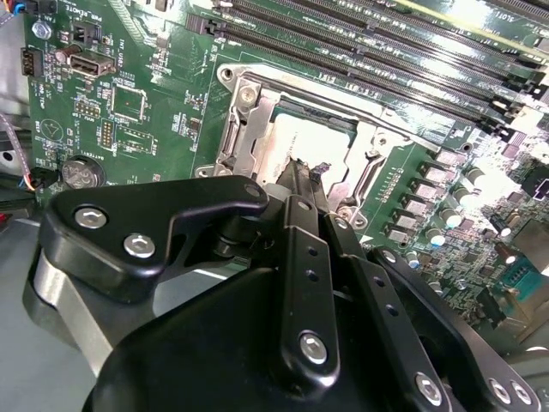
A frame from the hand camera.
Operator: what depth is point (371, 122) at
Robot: about 0.17 m
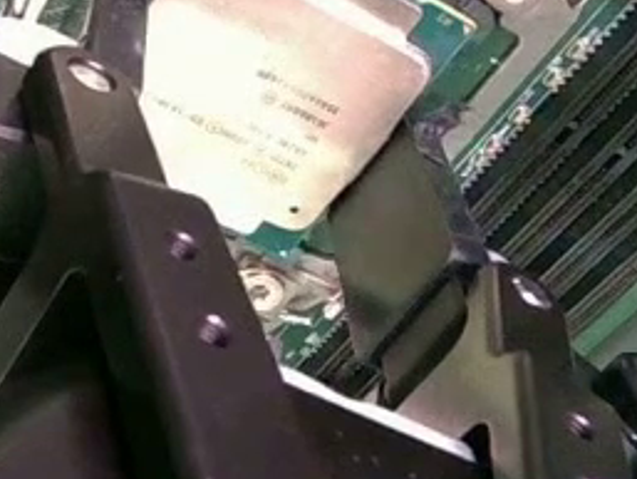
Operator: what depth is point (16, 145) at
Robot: about 0.10 m
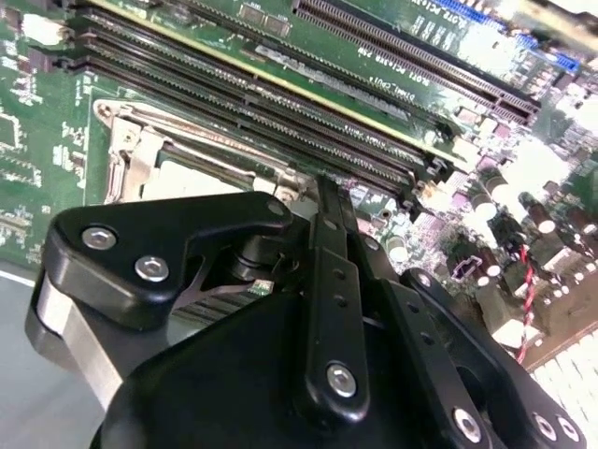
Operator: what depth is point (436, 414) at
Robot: about 0.06 m
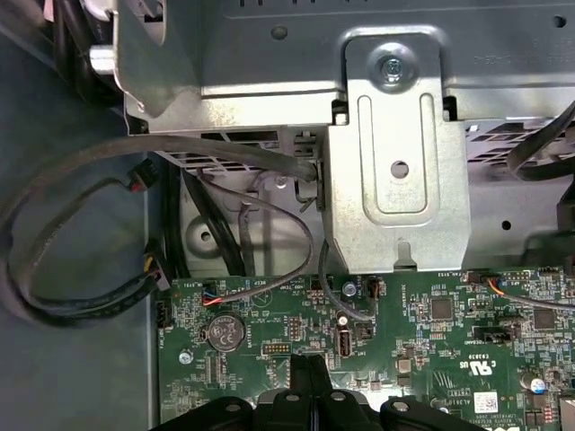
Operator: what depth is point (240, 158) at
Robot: about 0.12 m
